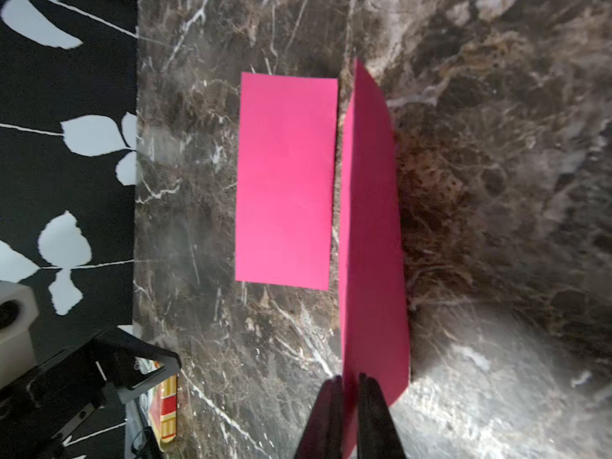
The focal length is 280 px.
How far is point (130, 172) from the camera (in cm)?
60.4
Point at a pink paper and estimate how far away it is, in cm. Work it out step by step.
Pixel: (288, 107)
Opposite edges: (237, 179), (332, 183)
Size in the image = √((332 − 237)² + (183 − 179)²) = 95 px
Real size ≈ 5.9 cm
Depth = focal length × real size / size in the image = 280 × 5.9 / 95 = 17.4 cm
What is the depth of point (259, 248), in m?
0.183
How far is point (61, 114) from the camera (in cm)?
51.5
